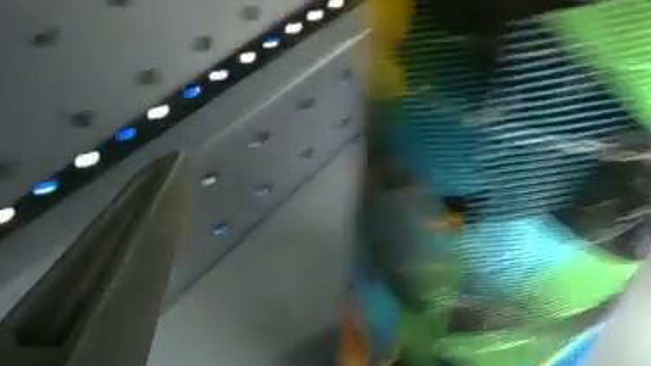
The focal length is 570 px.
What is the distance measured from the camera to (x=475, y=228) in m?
0.090

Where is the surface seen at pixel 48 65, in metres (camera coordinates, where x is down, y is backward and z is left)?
(-0.031, -0.160, 0.073)

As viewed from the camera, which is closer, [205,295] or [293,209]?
[205,295]

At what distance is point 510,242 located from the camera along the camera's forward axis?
0.090 meters

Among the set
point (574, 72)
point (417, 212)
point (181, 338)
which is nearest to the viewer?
point (574, 72)

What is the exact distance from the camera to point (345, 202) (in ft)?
0.811

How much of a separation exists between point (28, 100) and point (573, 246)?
0.458ft

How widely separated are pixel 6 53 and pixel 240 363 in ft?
0.367

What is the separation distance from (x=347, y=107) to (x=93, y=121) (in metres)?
0.124

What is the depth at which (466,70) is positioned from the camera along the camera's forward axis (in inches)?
2.96

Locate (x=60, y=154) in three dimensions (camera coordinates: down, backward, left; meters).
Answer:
(-0.008, -0.171, 0.075)

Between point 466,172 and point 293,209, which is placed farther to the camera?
point 293,209

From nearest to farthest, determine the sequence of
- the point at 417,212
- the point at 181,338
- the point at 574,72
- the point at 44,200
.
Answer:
the point at 574,72
the point at 417,212
the point at 44,200
the point at 181,338

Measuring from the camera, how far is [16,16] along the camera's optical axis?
0.149m

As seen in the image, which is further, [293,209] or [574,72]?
[293,209]

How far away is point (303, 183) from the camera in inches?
10.15

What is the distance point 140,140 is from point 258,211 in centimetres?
6.0

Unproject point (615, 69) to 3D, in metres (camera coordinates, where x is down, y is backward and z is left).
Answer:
(-0.014, -0.070, -0.037)

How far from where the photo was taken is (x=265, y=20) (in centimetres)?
22.2

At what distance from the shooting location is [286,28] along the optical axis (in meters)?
0.233

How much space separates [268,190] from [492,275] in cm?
15.5

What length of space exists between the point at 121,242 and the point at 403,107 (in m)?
0.052

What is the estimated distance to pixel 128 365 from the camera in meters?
0.095
